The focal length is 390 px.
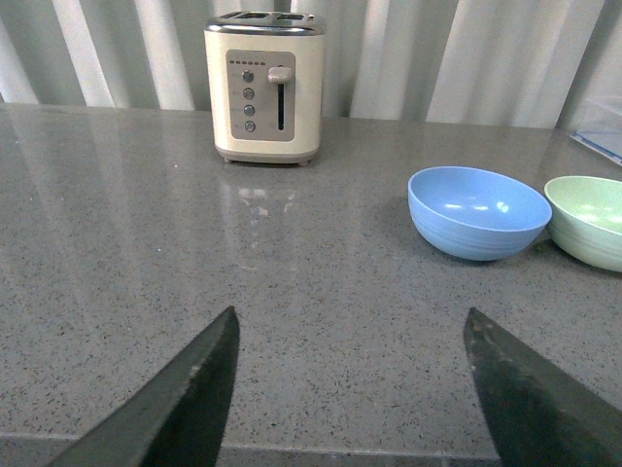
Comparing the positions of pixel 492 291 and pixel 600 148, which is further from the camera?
pixel 600 148

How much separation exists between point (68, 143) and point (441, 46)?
678mm

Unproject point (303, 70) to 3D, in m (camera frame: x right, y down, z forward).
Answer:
(-0.009, -0.208, 0.476)

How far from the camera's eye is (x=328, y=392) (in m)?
0.25

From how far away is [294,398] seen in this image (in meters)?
0.25

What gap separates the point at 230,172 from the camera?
53.8 centimetres

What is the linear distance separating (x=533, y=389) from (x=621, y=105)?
89.0cm

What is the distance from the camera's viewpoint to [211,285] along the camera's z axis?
336 millimetres

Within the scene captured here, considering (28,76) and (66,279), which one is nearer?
(66,279)

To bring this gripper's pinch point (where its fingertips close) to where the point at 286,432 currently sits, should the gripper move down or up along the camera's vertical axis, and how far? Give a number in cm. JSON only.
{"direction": "down", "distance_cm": 9.3}

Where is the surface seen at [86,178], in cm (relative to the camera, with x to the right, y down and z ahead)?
(-29.7, -8.1, 51.1)

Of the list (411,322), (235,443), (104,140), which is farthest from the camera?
(104,140)

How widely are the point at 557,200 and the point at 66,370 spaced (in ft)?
1.57

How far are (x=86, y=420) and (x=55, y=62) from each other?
806mm

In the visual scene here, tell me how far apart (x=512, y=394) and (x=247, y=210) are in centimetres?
39.3

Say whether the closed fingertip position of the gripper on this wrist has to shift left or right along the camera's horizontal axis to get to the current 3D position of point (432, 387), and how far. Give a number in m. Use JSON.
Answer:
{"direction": "right", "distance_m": 0.073}

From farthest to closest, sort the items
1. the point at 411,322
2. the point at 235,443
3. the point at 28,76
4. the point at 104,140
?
the point at 28,76
the point at 104,140
the point at 411,322
the point at 235,443

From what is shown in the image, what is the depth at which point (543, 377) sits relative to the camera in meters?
0.07

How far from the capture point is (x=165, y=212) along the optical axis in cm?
44.0

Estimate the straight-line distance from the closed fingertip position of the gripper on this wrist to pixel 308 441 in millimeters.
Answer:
157

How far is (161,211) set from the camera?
0.44 metres

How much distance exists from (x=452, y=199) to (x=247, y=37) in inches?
12.01

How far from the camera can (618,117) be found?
67.9 cm

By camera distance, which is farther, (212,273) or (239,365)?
(212,273)

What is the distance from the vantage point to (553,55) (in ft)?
2.30

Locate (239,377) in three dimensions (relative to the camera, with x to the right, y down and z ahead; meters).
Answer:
(-0.048, 0.092, 0.260)

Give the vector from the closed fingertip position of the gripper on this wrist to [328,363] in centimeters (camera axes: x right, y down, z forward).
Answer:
(0.4, 6.5, 17.0)
